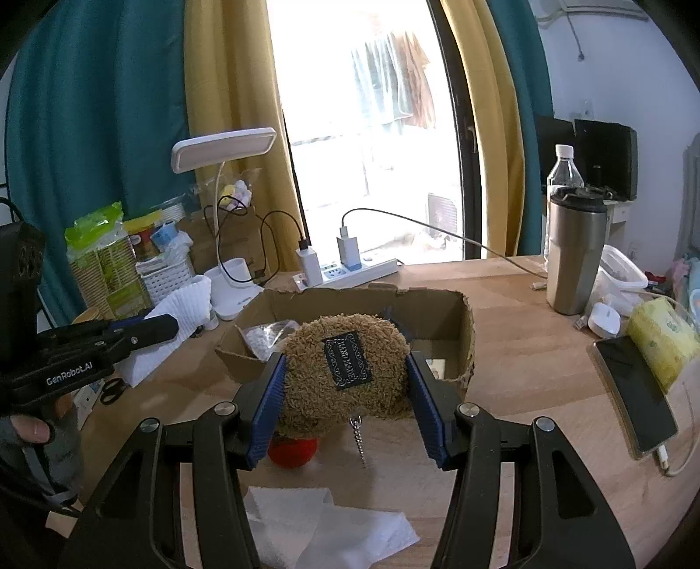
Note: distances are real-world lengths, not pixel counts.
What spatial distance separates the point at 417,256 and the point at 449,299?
1926 mm

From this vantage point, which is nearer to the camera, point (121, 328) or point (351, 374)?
point (351, 374)

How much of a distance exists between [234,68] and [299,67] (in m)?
1.301

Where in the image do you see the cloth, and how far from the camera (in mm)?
(183,315), 173 mm

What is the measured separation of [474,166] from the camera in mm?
1057

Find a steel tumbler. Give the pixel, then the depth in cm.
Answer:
(575,254), 24.5 cm

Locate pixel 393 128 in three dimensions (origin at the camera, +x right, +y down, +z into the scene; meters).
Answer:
(0.300, -0.998, 1.482)

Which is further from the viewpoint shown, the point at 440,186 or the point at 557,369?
the point at 440,186

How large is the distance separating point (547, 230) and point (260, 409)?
0.486 m

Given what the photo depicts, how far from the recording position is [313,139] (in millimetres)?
1732

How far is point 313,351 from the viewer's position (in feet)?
0.361

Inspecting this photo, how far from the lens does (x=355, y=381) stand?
10.7 centimetres

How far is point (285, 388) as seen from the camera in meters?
0.103

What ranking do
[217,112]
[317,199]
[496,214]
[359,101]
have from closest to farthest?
1. [217,112]
2. [496,214]
3. [359,101]
4. [317,199]

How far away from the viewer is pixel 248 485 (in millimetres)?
183

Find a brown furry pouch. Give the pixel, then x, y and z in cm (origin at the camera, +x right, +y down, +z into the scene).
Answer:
(345, 372), at (0.0, 3.6, 10.8)

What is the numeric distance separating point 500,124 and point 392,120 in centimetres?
91.0

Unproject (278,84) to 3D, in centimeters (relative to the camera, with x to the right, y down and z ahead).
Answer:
(-16.3, -48.2, 49.7)

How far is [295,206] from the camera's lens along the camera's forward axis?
24.24 inches

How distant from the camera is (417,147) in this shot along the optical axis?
1.492 meters
